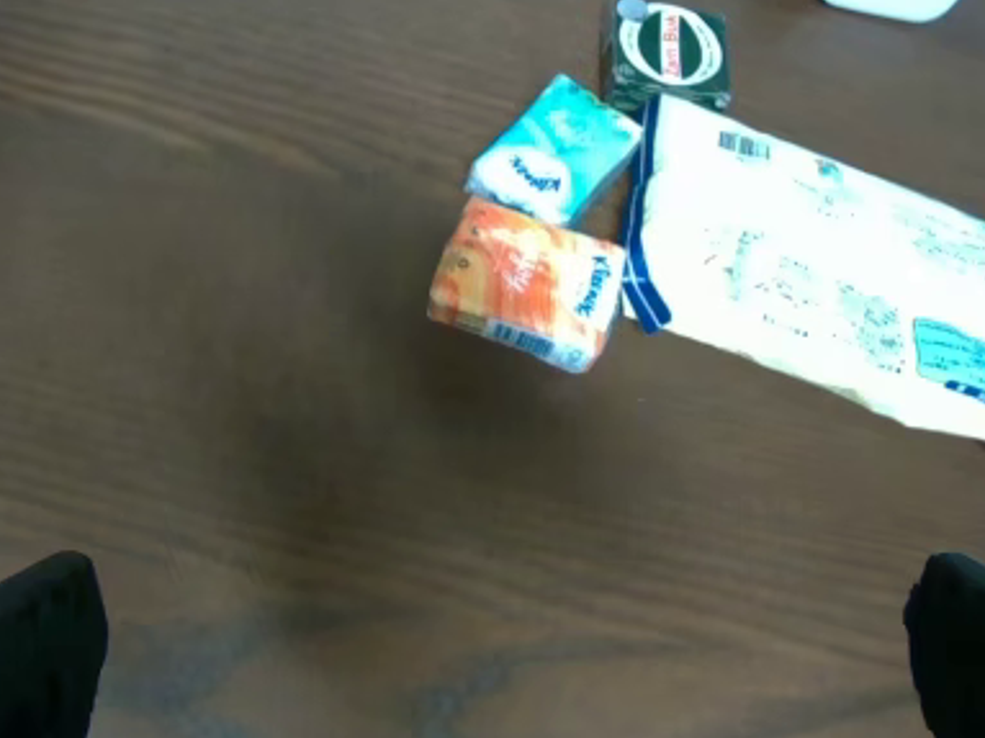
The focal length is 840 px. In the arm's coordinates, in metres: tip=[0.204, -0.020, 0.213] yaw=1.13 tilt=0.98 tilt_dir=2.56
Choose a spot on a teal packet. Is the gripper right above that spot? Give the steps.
Teal packet: pixel (549, 165)
Going straight down, the gripper lands at: (363, 712)
Offset right in the picture ≈ 0.060 m
Offset up in the picture ≈ 0.218 m
Picture right, in the arm's axes = (cos(yaw), sin(yaw)) = (cos(1.13), sin(1.13)) = (0.427, 0.904)
Picture up, in the arm's axes = (-sin(yaw), cos(yaw)) = (-0.904, 0.427)
Move = offset right × picture right + offset up × picture up = 0.060 × (0.427, 0.904) + 0.218 × (-0.904, 0.427) = (-0.171, 0.147) m
Target = tip + move = (0.204, -0.020) + (-0.171, 0.147) = (0.033, 0.127) m
Length of the move = √((-0.171)² + 0.147²) = 0.225 m
Lined up (within 0.02 m)? 0.225 ≥ 0.02, so no
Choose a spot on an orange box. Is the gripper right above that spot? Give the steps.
Orange box: pixel (525, 284)
Going straight down, the gripper lands at: (363, 712)
Offset right in the picture ≈ 0.051 m
Offset up in the picture ≈ 0.160 m
Picture right, in the arm's axes = (cos(yaw), sin(yaw)) = (cos(1.13), sin(1.13)) = (0.427, 0.904)
Picture up, in the arm's axes = (-sin(yaw), cos(yaw)) = (-0.904, 0.427)
Move = offset right × picture right + offset up × picture up = 0.051 × (0.427, 0.904) + 0.160 × (-0.904, 0.427) = (-0.123, 0.114) m
Target = tip + move = (0.204, -0.020) + (-0.123, 0.114) = (0.081, 0.094) m
Length of the move = √((-0.123)² + 0.114²) = 0.168 m
Lined up (within 0.02 m)? 0.168 ≥ 0.02, so no
